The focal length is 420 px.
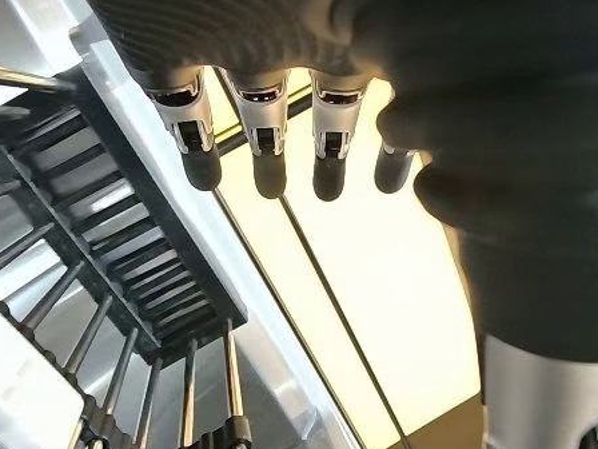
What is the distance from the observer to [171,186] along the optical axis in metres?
0.333

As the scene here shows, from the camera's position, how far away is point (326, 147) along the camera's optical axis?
17.1cm

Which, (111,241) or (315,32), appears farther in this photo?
(111,241)

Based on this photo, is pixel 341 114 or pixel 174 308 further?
pixel 174 308

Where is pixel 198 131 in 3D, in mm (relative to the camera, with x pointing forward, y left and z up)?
(147, 34, 31)

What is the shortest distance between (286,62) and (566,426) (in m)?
0.083

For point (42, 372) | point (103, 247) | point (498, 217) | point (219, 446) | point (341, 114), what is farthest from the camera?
point (103, 247)

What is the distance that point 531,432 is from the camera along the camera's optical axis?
0.071 meters

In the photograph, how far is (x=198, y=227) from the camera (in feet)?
1.150

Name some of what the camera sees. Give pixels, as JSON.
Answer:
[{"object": "metal drying rack", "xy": [96, 374]}]

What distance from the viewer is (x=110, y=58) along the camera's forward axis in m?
0.317

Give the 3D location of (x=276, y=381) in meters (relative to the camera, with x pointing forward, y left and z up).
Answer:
(0.426, 0.023, -0.166)

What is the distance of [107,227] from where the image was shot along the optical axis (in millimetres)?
326

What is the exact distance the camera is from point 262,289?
0.448 m

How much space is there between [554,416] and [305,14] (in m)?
0.077

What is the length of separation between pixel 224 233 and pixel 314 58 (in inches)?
13.23

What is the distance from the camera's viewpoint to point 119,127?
0.299m

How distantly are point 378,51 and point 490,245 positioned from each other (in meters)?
0.033
